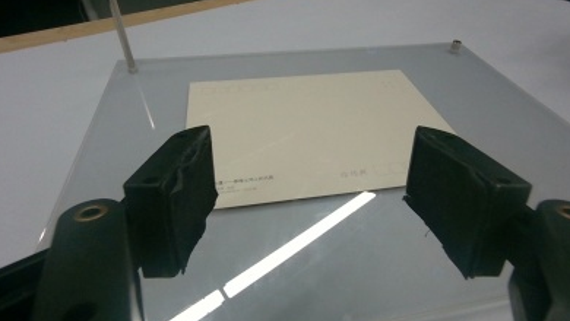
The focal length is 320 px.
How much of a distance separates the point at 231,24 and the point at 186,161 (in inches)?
13.28

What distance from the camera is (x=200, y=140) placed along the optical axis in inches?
3.70

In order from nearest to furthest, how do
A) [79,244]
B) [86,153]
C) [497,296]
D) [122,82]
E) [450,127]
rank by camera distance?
1. [79,244]
2. [497,296]
3. [86,153]
4. [450,127]
5. [122,82]

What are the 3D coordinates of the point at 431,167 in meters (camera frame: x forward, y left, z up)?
(0.091, -0.043, -0.002)

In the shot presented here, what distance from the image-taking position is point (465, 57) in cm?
32.7

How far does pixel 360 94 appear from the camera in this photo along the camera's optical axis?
265 mm

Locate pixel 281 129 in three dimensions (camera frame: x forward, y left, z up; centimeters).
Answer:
(22.6, 0.2, 2.2)

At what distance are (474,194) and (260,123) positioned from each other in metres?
0.17

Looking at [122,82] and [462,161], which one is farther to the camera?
[122,82]

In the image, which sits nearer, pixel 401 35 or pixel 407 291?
pixel 407 291

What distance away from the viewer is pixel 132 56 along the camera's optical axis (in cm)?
30.3

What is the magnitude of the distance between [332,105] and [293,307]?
0.16m

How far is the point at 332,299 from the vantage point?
13.7 cm

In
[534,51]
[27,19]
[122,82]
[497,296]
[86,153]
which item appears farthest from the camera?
[27,19]

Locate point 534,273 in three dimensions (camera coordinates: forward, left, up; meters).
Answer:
(0.060, -0.049, -0.022)

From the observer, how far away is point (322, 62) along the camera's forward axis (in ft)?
1.01

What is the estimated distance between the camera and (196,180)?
8.7 centimetres

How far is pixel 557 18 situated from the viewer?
43.1cm

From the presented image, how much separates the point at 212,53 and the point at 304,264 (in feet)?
0.80

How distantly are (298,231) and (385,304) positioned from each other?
2.05 inches

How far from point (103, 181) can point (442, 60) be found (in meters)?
0.32

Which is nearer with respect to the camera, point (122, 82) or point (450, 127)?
point (450, 127)

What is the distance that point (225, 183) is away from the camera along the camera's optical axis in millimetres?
186
